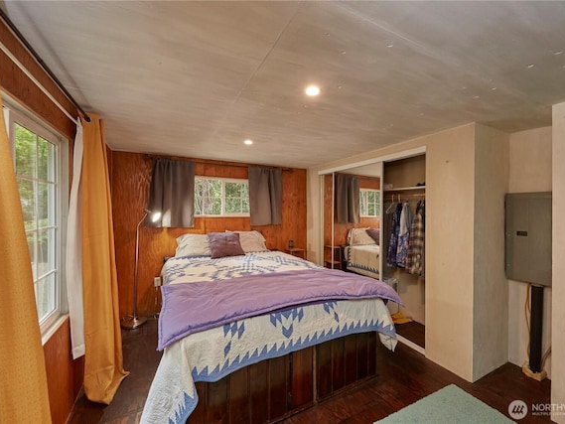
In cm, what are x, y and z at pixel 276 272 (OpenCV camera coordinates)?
(-6, 61, 248)

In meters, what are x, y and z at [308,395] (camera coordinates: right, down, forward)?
(0.20, 1.41, 1.91)

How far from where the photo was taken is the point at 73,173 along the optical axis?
179 centimetres

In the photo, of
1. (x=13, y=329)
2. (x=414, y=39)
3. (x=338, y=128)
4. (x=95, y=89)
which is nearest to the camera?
(x=13, y=329)

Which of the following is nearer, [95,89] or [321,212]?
[95,89]

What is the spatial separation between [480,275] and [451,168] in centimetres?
101

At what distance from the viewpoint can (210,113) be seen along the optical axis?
203 centimetres

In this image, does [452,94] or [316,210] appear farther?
[316,210]

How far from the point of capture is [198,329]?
58.2 inches

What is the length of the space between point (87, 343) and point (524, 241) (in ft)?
12.3

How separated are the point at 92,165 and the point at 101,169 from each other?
0.21 feet

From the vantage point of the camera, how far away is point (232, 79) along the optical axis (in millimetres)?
1496

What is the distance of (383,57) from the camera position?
1257 mm

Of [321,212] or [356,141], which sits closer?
[356,141]

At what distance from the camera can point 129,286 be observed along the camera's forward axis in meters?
3.40

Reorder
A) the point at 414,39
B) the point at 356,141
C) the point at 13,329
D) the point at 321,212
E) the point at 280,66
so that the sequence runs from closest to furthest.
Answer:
the point at 13,329 < the point at 414,39 < the point at 280,66 < the point at 356,141 < the point at 321,212

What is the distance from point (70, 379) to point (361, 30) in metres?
2.79

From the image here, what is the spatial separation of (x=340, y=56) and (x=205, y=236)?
2.93m

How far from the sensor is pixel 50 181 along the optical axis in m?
1.70

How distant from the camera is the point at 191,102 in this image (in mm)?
1815

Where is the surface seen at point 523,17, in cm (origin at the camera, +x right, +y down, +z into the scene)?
(97, -79, 100)

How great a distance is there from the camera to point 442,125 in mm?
2276

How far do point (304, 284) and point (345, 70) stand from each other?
61.6 inches
